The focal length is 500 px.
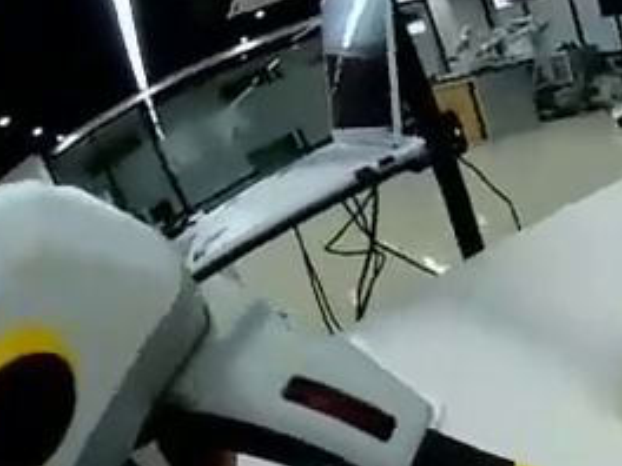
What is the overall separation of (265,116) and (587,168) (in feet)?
12.93

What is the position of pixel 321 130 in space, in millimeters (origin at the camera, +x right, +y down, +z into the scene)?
(74, -1266, 6064)

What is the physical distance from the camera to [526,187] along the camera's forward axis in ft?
9.70

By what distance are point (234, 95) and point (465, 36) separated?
265.3 centimetres

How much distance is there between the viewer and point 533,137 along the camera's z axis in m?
4.26

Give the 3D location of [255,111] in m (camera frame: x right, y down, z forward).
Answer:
(-0.722, -1.487, 5.913)

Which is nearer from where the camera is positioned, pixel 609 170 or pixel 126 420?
pixel 126 420

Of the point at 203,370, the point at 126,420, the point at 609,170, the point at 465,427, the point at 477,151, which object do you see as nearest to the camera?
the point at 126,420

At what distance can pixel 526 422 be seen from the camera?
285 millimetres

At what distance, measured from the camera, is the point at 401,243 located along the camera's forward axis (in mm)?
2919

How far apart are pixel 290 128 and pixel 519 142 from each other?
2.79 meters

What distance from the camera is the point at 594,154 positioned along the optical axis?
10.432ft

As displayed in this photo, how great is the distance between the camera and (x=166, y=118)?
5.70 m

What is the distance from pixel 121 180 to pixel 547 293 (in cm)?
591.4

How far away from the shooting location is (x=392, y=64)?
0.46 meters

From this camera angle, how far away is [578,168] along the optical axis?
117.33 inches

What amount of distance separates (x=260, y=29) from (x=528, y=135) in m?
3.37

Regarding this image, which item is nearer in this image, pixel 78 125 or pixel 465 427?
pixel 465 427

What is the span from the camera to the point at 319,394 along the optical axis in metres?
0.11

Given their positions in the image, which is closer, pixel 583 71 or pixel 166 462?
pixel 166 462

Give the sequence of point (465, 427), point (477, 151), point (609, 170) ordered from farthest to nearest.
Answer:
point (477, 151) > point (609, 170) > point (465, 427)

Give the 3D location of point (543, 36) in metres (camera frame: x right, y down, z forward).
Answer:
(2.276, -2.345, 4.795)

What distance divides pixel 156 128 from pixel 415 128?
5542mm
